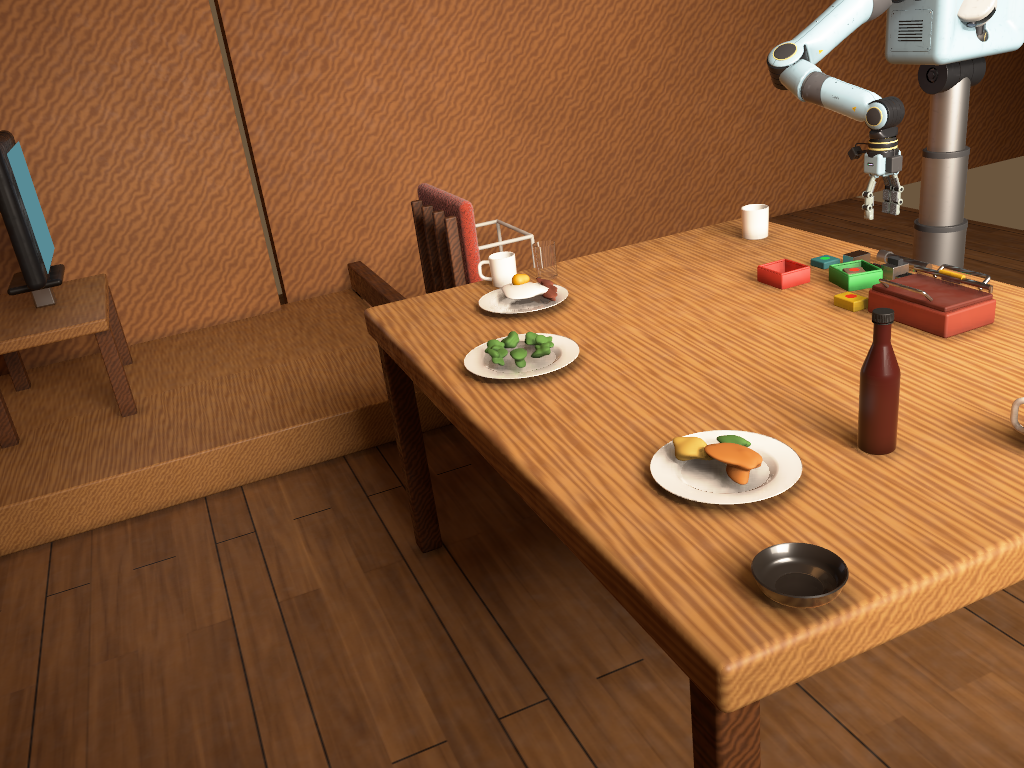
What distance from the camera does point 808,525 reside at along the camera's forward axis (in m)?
1.296

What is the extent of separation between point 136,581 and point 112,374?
3.400 feet

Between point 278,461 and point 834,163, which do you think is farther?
point 834,163

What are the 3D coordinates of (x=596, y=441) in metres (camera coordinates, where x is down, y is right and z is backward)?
(0.104, 0.153, -1.612)

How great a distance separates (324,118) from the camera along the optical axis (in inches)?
177.83

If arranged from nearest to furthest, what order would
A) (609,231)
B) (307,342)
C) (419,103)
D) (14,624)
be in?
1. (14,624)
2. (307,342)
3. (419,103)
4. (609,231)

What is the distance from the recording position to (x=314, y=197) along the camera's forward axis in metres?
4.625

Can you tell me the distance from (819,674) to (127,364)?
333.3 cm

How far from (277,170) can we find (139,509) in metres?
2.040

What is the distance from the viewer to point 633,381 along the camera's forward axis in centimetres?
183.2

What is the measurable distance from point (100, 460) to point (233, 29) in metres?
2.205

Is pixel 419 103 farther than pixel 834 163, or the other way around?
pixel 834 163

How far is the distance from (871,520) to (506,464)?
24.86 inches

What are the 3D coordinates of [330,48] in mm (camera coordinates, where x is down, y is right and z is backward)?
(-1664, -900, -4420)

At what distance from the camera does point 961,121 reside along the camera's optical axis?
2.441m

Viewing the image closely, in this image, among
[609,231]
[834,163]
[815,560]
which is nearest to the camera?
[815,560]

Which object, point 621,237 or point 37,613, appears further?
point 621,237

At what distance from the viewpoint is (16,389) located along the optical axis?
3.987 metres

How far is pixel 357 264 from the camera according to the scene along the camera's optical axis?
15.605 feet

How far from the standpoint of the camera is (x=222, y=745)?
6.914 feet

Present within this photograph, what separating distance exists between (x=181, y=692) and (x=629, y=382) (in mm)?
1431

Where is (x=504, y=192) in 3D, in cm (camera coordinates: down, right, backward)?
(-108.2, -4.2, -503.3)

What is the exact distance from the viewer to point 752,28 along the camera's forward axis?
5.319 metres
